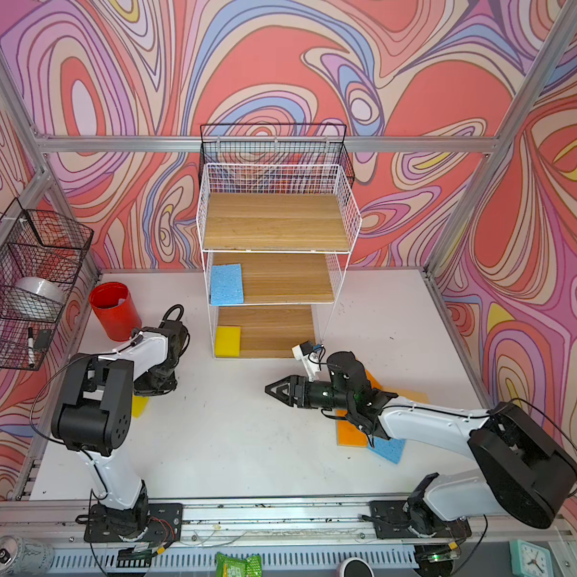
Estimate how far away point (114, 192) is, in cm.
104.6
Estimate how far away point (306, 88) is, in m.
0.866
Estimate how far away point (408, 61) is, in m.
0.822
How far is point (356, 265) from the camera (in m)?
1.278
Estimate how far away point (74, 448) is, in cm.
51.0
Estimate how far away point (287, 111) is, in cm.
90.5
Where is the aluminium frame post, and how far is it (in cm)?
(563, 23), 74.0 cm
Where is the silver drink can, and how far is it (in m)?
(13, 555), 0.586 m
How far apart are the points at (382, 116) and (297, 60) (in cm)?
26.4
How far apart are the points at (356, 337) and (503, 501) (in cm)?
62.0
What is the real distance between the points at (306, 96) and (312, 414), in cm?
80.3
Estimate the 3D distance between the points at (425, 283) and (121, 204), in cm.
104.1
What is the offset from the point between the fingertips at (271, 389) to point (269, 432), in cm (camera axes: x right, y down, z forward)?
-0.3, 11.8, 5.1
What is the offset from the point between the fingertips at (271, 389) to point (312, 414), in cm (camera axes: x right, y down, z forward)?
11.1, 8.4, 8.0
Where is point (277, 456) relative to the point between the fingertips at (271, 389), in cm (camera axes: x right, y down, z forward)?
1.4, 16.4, 1.8
